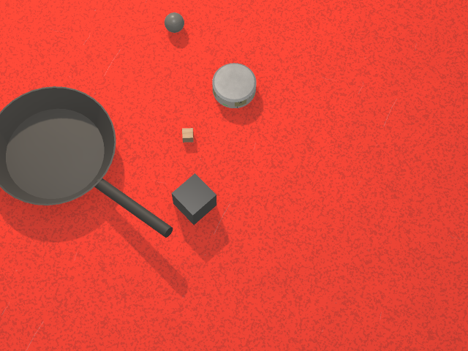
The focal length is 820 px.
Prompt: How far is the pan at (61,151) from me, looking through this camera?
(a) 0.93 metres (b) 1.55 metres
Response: (b)

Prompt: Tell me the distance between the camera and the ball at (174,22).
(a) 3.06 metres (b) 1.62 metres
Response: (b)

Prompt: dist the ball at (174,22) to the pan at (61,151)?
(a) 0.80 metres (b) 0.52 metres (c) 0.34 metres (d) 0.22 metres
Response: (c)

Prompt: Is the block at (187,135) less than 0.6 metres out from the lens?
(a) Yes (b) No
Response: (b)

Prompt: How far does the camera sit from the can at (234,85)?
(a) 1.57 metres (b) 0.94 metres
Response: (a)

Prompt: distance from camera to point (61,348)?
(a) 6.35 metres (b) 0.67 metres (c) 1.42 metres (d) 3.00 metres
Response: (c)

